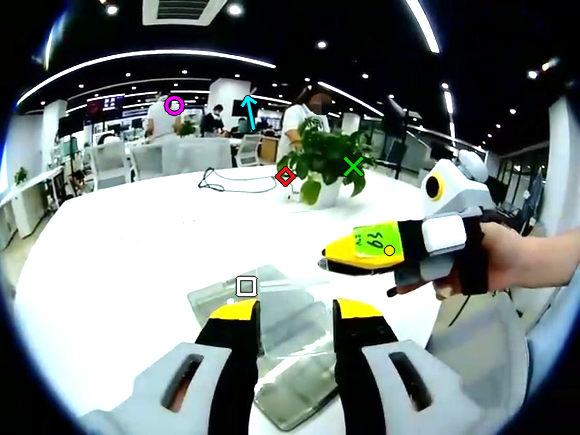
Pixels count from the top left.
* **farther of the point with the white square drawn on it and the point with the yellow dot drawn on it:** point with the white square drawn on it
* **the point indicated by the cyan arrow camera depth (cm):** 465.1
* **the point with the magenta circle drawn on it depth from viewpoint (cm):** 160.5
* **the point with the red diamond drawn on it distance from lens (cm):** 103.3
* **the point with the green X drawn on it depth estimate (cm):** 59.4
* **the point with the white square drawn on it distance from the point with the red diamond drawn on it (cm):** 81.6
